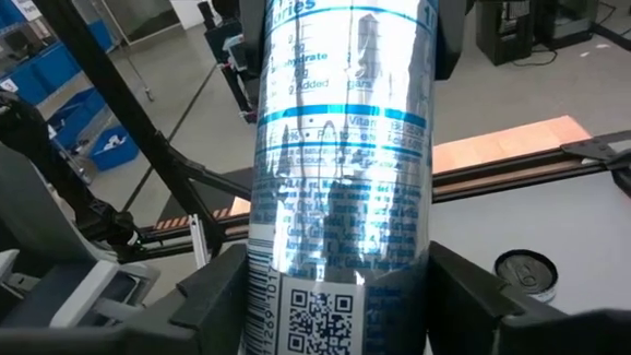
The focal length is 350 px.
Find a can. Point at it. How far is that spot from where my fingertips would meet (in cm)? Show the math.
Where the fingertips would meet: at (317, 258), depth ≈ 10.9 cm
Can: at (333, 340), depth ≈ 7.7 cm
Forward = object depth - fingertip depth = 7.7 - 10.9 = -3.2 cm
Right of the fingertips ≈ 0.1 cm
Down from the fingertips ≈ 1.3 cm
Straight-line distance = √(forward² + right² + down²) = √((-3.2)² + 0.1² + 1.3²) = 3.5 cm
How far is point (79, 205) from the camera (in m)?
0.736
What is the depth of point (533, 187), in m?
0.595
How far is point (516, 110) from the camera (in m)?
2.053
